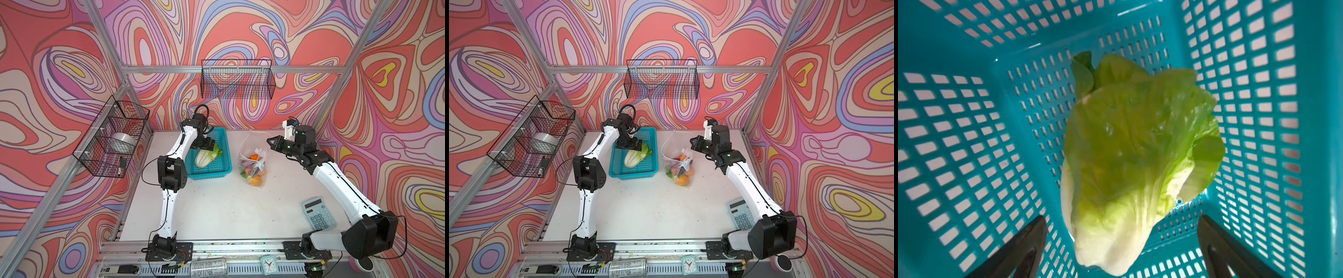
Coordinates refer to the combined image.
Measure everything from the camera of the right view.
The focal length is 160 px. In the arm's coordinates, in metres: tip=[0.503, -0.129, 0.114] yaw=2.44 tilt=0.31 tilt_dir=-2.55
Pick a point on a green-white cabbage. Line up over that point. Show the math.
Green-white cabbage: at (1133, 156)
Where the gripper would land: (1120, 226)
Gap right in the image ≈ 0.008 m
Gap up in the image ≈ 0.038 m
Image right, in the arm's axes = (cos(yaw), sin(yaw)) = (cos(2.44), sin(2.44)) = (-0.764, 0.645)
Image up, in the arm's axes = (-sin(yaw), cos(yaw)) = (-0.645, -0.764)
Move = gap right × image right + gap up × image up = 0.008 × (-0.764, 0.645) + 0.038 × (-0.645, -0.764) = (-0.031, -0.024) m
Target = tip + move = (0.503, -0.129) + (-0.031, -0.024) = (0.472, -0.153) m
Length of the move = √((-0.031)² + (-0.024)²) = 0.039 m
Lined up already (within 0.02 m)? 0.039 ≥ 0.02, so no
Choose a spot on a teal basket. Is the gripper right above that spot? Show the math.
Teal basket: at (958, 144)
Where the gripper would land: (1120, 226)
Gap right in the image ≈ -0.122 m
Gap up in the image ≈ 0.040 m
Image right, in the arm's axes = (cos(yaw), sin(yaw)) = (cos(2.44), sin(2.44)) = (-0.764, 0.645)
Image up, in the arm's axes = (-sin(yaw), cos(yaw)) = (-0.645, -0.764)
Move = gap right × image right + gap up × image up = -0.122 × (-0.764, 0.645) + 0.040 × (-0.645, -0.764) = (0.067, -0.109) m
Target = tip + move = (0.503, -0.129) + (0.067, -0.109) = (0.570, -0.238) m
Length of the move = √(0.067² + (-0.109)²) = 0.128 m
Lined up (within 0.02 m)? 0.128 ≥ 0.02, so no
